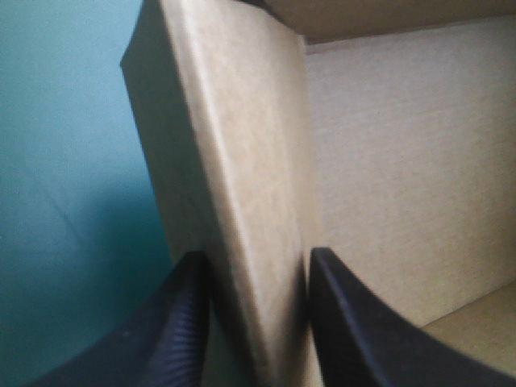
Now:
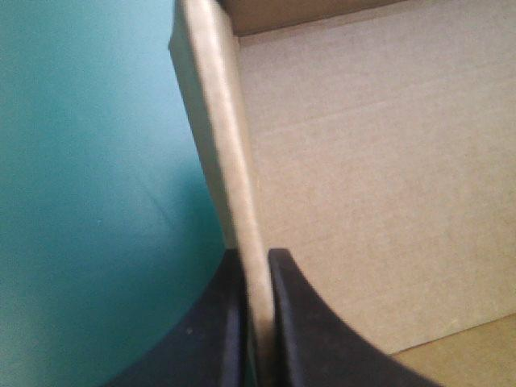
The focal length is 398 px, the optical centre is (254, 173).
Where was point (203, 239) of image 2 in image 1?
[113, 258]
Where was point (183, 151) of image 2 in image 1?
[99, 167]
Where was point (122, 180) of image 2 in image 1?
[30, 193]
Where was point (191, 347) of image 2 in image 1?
on the gripper
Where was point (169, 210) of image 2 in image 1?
[79, 227]
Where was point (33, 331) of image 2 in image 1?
out of view
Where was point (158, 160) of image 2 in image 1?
[71, 175]
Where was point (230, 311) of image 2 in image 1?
on the gripper
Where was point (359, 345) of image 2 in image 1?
on the gripper
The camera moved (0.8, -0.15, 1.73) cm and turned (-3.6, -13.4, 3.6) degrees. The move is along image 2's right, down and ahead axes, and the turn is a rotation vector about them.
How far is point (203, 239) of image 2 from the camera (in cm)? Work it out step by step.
Same point in image 1: (113, 258)
Lens distortion: small
With the camera's turn undone = (113, 258) rotated by (3.6, 13.4, -3.6) degrees = (217, 234)
Shift in x = 217 - 203 = 14 px
Pixels from centre = 217 - 254 = -37 px
Depth = (focal length · move right - pixels from centre · move ahead) / shift = (398 · 0.8 - (-37) · 1.73) / 14 = (318.4 - (-64.01)) / 14 = 382.41 / 14 = 27.3 cm
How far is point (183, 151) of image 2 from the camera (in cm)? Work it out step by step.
Same point in image 1: (99, 167)
Lens distortion: small
With the camera's turn undone = (99, 167) rotated by (3.6, 13.4, -3.6) degrees = (198, 149)
Shift in x = 198 - 183 = 15 px
Pixels from centre = 198 - 254 = -56 px
Depth = (focal length · move right - pixels from centre · move ahead) / shift = (398 · 0.8 - (-56) · 1.73) / 15 = (318.4 - (-96.88)) / 15 = 415.28 / 15 = 27.7 cm
